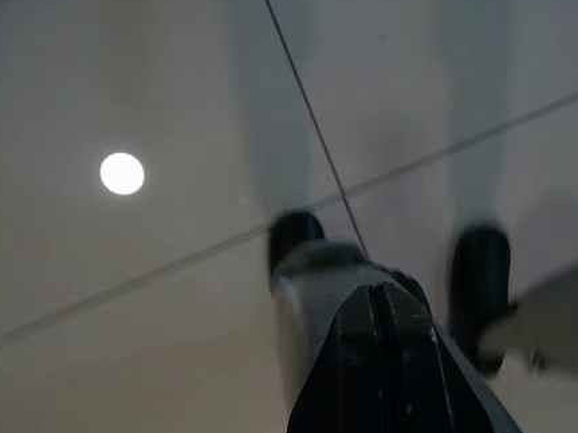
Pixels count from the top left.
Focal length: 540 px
Prompt: Can you tell how far pixel 341,187 is from the camera?
Response: 61.0 cm

Prompt: Of pixel 408,358 and pixel 303,15, which lies nearer to the camera?
Response: pixel 408,358

Prompt: Is pixel 378,298 at less than 4 cm from the camera?
Response: no

Prompt: Would you say pixel 274,254 is behind pixel 360,331, depth-wise, from the camera's view?
Response: yes

